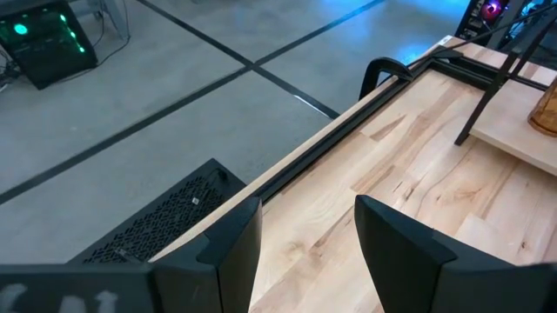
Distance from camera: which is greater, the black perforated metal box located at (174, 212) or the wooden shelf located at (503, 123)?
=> the black perforated metal box
